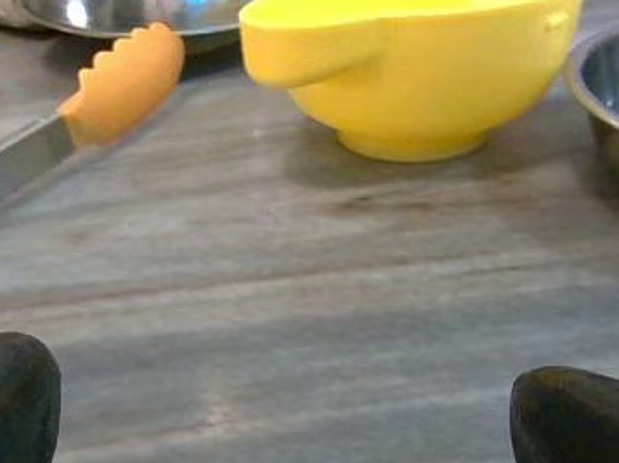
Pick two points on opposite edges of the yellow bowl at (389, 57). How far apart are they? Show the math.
Real span ~ 10.0 cm
Endpoints: (249, 73), (575, 36)
Span in pixels = sqrt((575 - 249)**2 + (73 - 36)**2) = 328 px
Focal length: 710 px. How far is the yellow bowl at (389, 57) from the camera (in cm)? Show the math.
Distance from the camera = focal length * real span / span in pixels = 710 * 10.0 / 328 = 21.6 cm
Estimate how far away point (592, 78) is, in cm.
22.9
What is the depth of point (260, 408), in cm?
16.1
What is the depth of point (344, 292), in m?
0.191
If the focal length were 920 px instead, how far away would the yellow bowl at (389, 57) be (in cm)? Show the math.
Distance from the camera = focal length * real span / span in pixels = 920 * 10.0 / 328 = 28.0 cm
